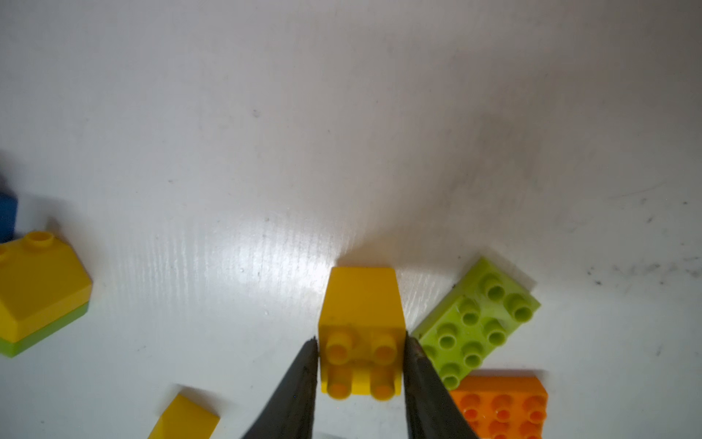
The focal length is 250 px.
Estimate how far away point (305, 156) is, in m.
0.116
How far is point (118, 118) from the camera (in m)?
0.115
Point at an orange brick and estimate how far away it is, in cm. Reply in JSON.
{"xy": [501, 404], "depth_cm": 13.1}
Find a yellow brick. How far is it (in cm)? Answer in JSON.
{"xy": [362, 319], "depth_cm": 9.2}
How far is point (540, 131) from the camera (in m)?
0.110
